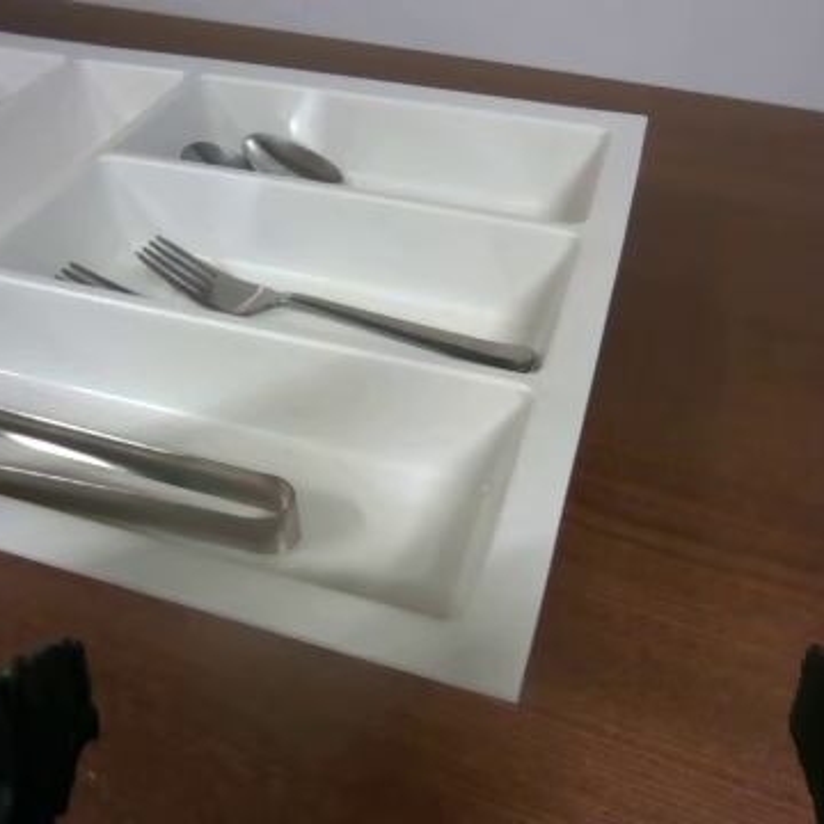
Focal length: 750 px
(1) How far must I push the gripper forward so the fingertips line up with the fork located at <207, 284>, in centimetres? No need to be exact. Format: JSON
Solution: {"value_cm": 27}
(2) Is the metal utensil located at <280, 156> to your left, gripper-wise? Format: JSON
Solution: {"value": true}
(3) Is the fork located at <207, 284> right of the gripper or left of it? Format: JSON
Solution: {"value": "left"}
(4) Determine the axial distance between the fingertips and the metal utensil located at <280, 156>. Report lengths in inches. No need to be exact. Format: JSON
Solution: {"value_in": 14}
